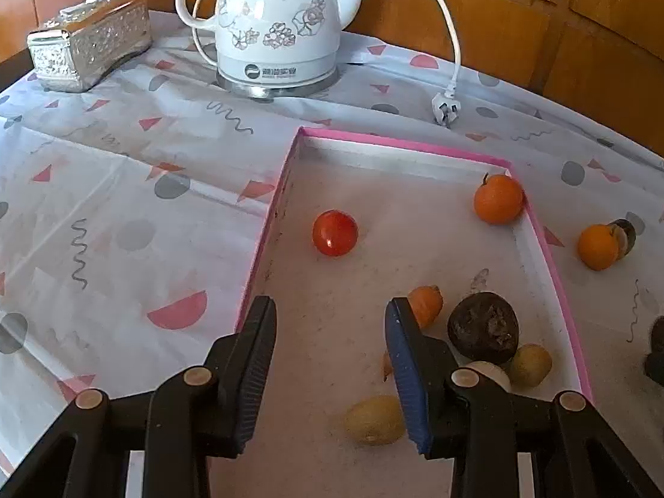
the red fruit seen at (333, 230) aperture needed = 0.028 m
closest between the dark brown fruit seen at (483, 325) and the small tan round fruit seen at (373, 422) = the small tan round fruit
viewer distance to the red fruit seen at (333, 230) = 0.223 m
